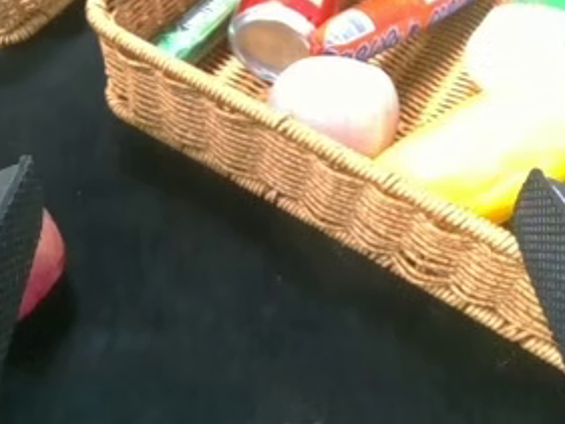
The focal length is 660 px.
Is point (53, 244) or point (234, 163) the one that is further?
point (234, 163)

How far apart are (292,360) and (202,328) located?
4.6 cm

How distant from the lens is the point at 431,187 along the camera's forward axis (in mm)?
302

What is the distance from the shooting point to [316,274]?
0.333 metres

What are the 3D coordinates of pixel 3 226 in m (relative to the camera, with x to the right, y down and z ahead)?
(-0.047, 0.002, 0.106)

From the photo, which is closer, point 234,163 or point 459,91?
point 234,163

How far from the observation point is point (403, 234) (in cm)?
30.9

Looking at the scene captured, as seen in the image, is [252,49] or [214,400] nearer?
[214,400]

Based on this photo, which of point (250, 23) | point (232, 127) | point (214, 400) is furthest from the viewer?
point (250, 23)

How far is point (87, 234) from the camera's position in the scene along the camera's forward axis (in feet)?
1.109

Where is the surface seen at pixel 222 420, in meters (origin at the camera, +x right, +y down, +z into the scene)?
(-0.027, 0.093, 0.288)

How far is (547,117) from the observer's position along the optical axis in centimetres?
29.7

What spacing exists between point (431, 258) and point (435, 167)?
0.138 ft

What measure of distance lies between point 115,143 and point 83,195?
0.039 metres

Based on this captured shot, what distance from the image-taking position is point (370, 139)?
1.074ft

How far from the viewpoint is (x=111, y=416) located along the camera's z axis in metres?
0.286

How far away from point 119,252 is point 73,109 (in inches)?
4.13

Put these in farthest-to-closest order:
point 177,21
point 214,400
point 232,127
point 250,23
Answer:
1. point 177,21
2. point 250,23
3. point 232,127
4. point 214,400

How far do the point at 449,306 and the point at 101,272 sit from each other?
0.571 ft

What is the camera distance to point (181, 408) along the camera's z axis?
29.1 cm

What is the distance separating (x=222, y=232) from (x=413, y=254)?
98 millimetres

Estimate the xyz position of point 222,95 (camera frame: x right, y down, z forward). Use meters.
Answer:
(-0.029, -0.055, 0.307)

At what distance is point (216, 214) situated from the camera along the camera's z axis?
35.0 centimetres
